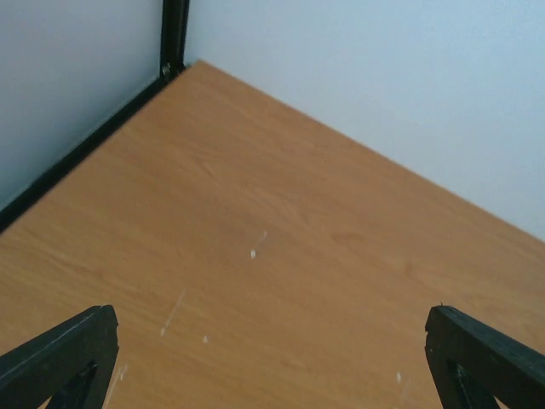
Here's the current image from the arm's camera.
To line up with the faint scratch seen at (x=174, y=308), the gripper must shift left.
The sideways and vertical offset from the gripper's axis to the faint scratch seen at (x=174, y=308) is 9.4 cm to the left and 15.5 cm down.
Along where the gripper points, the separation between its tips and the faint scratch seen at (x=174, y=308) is 18.0 cm.
